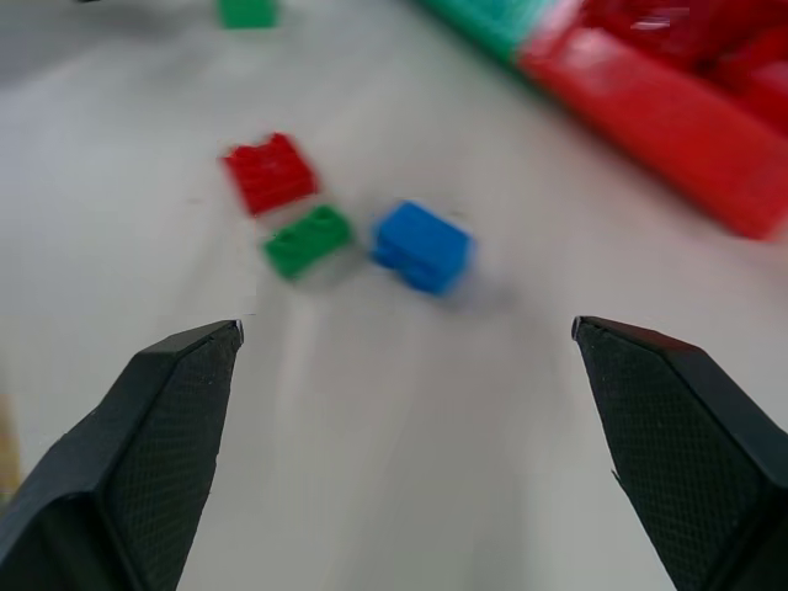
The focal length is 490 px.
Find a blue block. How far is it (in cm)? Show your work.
Pixel: (416, 245)
Edges: (380, 224), (462, 274)
Size in pixels = sqrt((462 - 380)^2 + (274 - 224)^2) = 96 px
Actual size ≈ 3.5 cm
Depth = focal length * actual size / size in pixels = 490 * 3.5 / 96 = 17.9 cm
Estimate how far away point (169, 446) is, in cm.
6.8
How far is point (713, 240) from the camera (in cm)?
19.1
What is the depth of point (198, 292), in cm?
18.9
